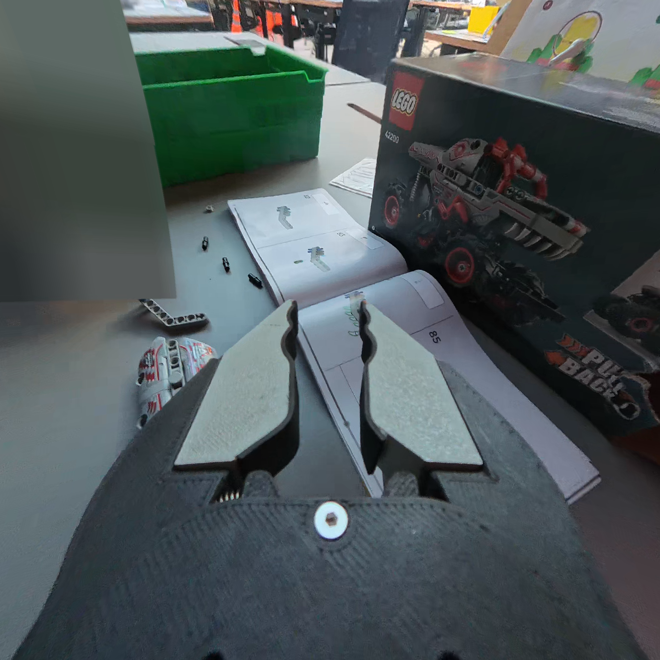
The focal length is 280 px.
[request] For this image, determine the depth of the green bin @ (231, 118).
[reply] approx. 34.3 centimeters
[request] Depth reading at pixel (525, 111)?
[reply] approx. 14.4 centimeters
[request] Camera-wise, pixel (302, 188) or pixel (233, 216), which is closer?
[reply] pixel (233, 216)
